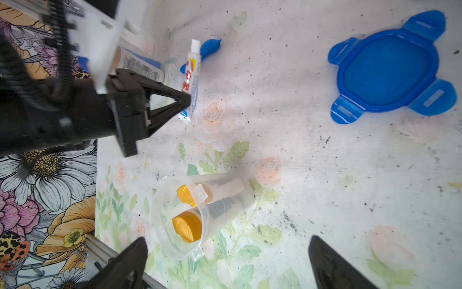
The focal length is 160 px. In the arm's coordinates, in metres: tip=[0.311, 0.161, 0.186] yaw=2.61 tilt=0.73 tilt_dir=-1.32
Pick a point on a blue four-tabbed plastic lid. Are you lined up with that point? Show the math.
Blue four-tabbed plastic lid: at (387, 64)
Where the gripper would land if lowered straight down: (291, 190)
Error right in the picture ≈ 0.108 m
Error up in the picture ≈ 0.147 m
Picture right, in the arm's axes = (cos(yaw), sin(yaw)) = (cos(2.61), sin(2.61)) = (-0.862, 0.507)
Picture up, in the arm's axes = (-sin(yaw), cos(yaw)) = (-0.507, -0.862)
Move = error right × picture right + error up × picture up = 0.108 × (-0.862, 0.507) + 0.147 × (-0.507, -0.862) = (-0.168, -0.072) m
Target = tip + move = (0.311, 0.161) + (-0.168, -0.072) = (0.143, 0.089) m
Distance to move = √((-0.168)² + (-0.072)²) = 0.183 m
Lined up (within 0.02 m)? 0.183 ≥ 0.02, so no
